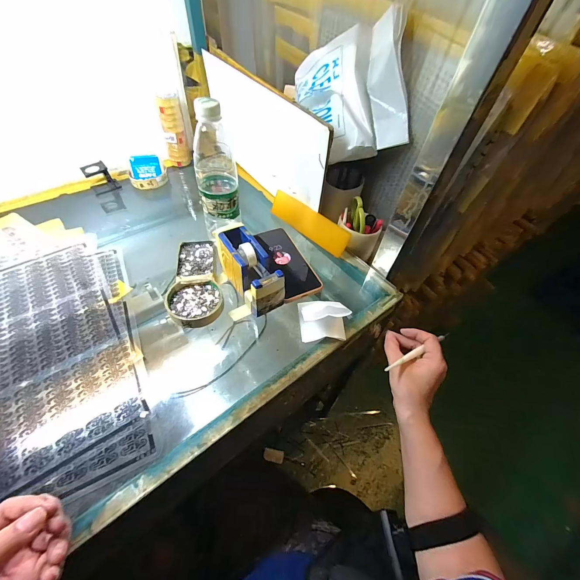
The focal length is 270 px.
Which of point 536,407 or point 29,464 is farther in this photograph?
point 536,407

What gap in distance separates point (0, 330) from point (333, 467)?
3.277 feet

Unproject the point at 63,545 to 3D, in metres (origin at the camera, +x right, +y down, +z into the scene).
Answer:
(-0.173, 0.194, 0.206)

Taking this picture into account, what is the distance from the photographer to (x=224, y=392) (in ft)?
1.662

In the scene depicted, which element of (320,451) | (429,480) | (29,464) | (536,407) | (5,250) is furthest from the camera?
(536,407)

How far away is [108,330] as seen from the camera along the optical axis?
367 mm

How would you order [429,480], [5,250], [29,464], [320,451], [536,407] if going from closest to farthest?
[29,464]
[429,480]
[5,250]
[320,451]
[536,407]

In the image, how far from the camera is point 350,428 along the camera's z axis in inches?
41.06

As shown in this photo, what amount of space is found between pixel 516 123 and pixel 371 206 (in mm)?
256

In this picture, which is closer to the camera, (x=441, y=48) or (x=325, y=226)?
(x=441, y=48)

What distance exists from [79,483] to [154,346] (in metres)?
0.249

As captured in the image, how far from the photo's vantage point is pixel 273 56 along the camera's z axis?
659mm

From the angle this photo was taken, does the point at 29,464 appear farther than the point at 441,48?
No

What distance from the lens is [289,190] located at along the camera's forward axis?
557 mm

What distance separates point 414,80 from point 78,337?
0.590 meters

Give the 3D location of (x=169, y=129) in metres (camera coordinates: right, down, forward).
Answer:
(-0.271, -0.362, 0.609)

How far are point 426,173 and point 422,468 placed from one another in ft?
1.191

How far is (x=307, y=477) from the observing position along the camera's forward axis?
94.3 centimetres

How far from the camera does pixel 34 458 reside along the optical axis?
279 millimetres

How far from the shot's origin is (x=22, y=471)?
0.272m

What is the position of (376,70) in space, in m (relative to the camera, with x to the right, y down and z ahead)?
(0.128, -0.327, 0.402)

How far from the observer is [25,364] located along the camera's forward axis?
33.6 cm

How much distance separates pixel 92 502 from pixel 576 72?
2.166 ft
